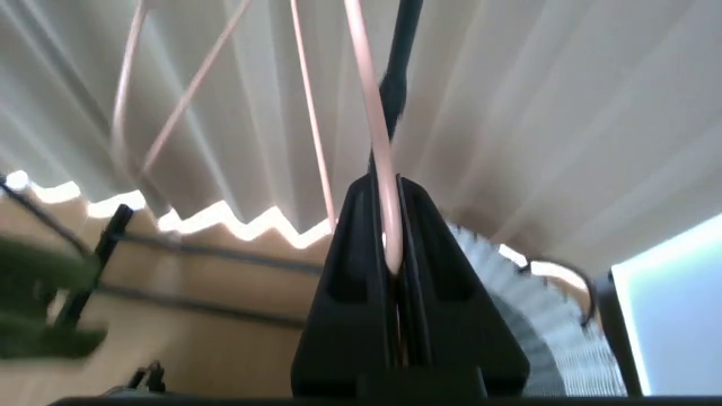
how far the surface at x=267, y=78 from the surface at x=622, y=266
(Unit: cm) 109.1 centimeters
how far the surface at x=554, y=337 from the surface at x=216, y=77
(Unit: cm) 78.5 centimeters
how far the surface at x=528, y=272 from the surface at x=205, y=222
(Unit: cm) 87.3 centimeters
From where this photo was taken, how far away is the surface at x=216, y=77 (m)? 0.631 meters
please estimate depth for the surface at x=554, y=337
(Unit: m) 0.704 meters
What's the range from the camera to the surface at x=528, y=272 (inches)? 28.3 inches
